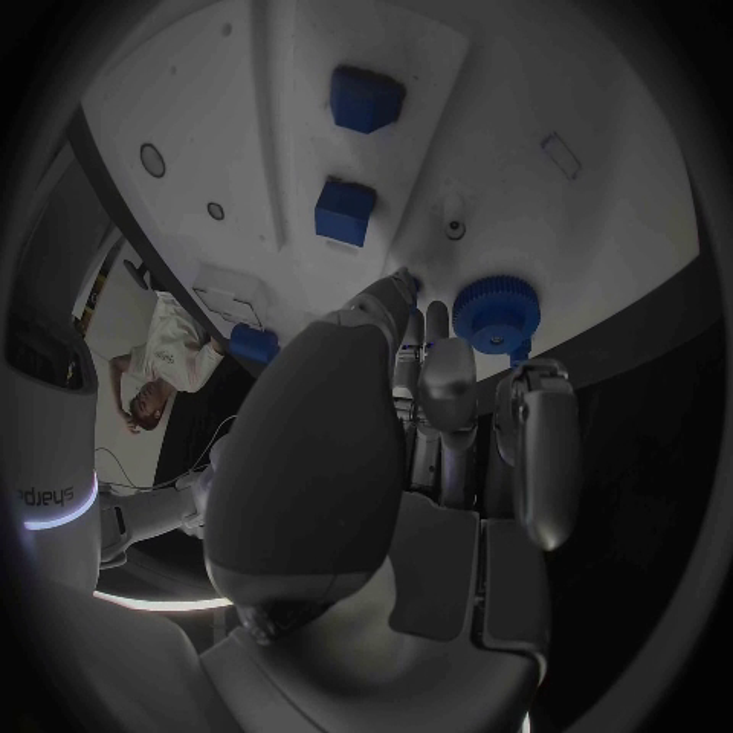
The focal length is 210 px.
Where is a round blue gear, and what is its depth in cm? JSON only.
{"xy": [497, 313], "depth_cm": 11.0}
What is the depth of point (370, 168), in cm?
6.8
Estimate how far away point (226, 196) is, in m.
0.082
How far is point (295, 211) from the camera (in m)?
0.100
